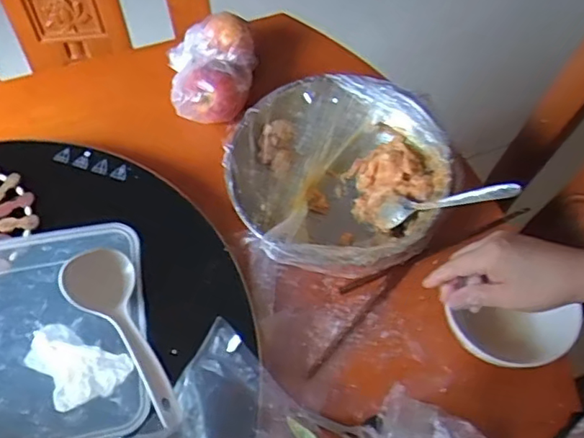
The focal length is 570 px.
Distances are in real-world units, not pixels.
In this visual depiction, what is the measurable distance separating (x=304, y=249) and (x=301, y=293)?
0.061 metres

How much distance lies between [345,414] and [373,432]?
2.21 inches

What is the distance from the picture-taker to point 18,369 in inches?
22.62

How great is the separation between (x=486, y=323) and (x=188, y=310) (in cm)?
32.9

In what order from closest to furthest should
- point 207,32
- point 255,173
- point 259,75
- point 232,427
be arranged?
point 232,427, point 255,173, point 207,32, point 259,75

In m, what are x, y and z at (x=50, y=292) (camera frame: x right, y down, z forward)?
(-0.257, 0.078, 0.611)

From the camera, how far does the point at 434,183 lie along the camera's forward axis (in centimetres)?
66.7

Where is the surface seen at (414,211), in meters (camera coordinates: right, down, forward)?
(0.139, -0.009, 0.652)

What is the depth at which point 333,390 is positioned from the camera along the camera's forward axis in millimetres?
601

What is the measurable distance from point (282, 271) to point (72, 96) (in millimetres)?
382

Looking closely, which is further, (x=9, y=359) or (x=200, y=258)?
(x=200, y=258)

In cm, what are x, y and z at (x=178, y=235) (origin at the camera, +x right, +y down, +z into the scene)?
(-13.4, 2.0, 68.0)

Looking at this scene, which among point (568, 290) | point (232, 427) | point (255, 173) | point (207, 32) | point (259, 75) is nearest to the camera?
point (568, 290)

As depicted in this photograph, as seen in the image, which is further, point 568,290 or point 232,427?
point 232,427

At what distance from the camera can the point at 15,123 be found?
775mm

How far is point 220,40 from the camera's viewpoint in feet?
2.427

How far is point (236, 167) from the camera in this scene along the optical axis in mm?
668

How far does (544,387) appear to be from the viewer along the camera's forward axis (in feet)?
1.923

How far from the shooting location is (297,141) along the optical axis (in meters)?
0.712

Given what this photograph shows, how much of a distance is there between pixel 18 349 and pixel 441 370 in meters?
0.438

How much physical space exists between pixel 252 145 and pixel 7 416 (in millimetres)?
389

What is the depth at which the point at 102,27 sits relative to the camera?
0.837m

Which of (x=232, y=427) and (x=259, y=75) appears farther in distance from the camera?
(x=259, y=75)
